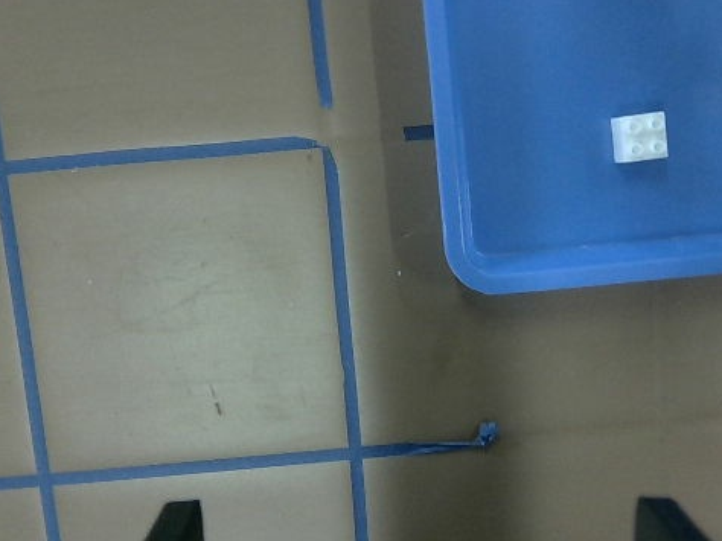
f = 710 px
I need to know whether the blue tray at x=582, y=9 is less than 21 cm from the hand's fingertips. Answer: no
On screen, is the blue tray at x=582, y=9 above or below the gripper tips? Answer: above
